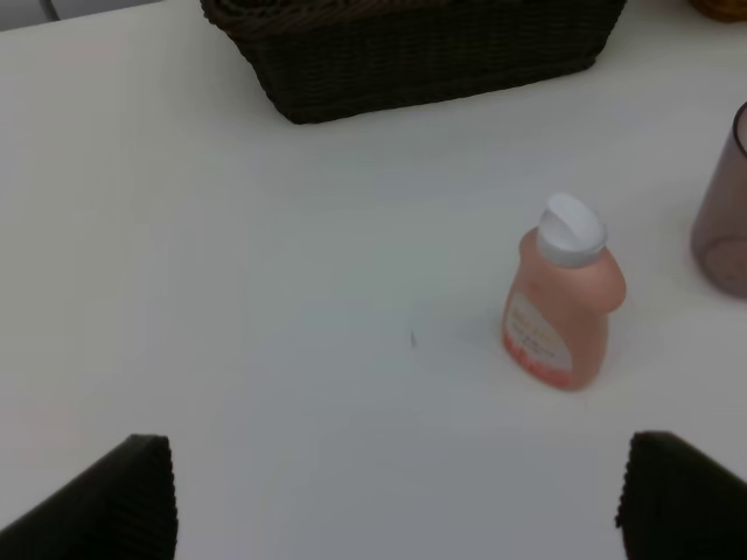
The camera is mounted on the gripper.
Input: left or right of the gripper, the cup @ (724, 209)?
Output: right
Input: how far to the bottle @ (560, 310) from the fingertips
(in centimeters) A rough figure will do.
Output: 21 cm
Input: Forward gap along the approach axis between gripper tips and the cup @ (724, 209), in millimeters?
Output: 241 mm
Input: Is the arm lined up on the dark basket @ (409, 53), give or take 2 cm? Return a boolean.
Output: false
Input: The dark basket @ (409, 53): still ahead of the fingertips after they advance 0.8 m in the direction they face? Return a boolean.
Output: false
